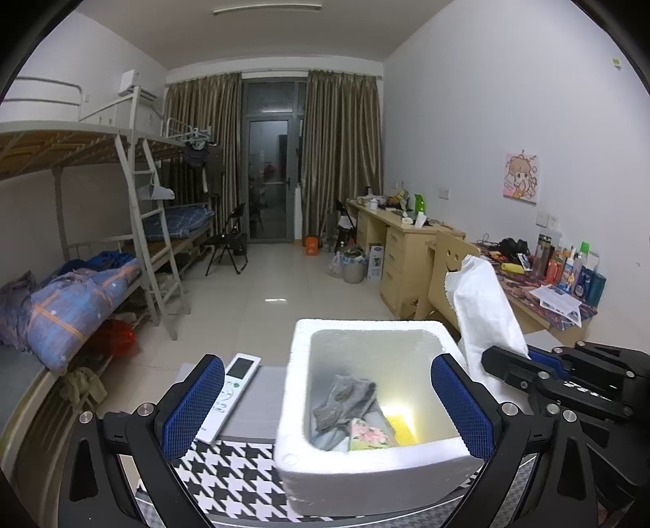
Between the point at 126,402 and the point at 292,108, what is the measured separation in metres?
3.943

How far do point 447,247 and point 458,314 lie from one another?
112.8cm

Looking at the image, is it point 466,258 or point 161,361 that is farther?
point 161,361

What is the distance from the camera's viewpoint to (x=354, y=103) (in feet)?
9.766

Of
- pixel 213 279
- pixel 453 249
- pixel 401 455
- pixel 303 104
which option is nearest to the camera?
pixel 401 455

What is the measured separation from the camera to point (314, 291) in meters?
2.399

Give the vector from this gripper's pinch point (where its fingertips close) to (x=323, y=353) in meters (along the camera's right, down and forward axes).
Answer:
(-0.004, 0.044, 0.141)

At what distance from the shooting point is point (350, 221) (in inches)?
119.44

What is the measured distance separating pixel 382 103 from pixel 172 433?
13.842 ft

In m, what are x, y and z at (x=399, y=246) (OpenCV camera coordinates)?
(0.548, -0.272, 1.825)

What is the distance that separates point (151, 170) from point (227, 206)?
6.607 feet

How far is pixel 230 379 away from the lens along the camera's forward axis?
362 mm

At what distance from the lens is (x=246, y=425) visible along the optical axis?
0.996 ft

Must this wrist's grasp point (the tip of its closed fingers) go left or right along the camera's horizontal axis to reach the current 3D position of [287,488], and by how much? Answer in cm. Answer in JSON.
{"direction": "left", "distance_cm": 3.0}

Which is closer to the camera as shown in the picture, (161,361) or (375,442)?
(375,442)

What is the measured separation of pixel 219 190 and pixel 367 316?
264.1 centimetres

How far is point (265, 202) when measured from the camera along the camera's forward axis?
359.8cm

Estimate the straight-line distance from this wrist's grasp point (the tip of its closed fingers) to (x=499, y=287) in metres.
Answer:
0.126

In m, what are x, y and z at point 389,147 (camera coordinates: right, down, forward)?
(0.884, -1.903, 3.080)

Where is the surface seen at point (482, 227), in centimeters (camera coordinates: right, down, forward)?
(115.0, -41.1, 156.4)

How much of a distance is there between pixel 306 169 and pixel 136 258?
263.5 centimetres

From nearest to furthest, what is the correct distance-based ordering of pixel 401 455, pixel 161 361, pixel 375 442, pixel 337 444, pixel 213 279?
pixel 401 455 < pixel 375 442 < pixel 337 444 < pixel 161 361 < pixel 213 279

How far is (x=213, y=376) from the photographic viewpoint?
9.8cm

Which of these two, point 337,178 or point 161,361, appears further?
point 337,178

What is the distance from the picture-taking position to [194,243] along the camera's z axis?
2876 mm

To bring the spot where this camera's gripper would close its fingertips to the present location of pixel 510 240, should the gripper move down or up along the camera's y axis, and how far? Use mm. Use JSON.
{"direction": "up", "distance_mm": 271}

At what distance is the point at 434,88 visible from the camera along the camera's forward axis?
177.2 cm
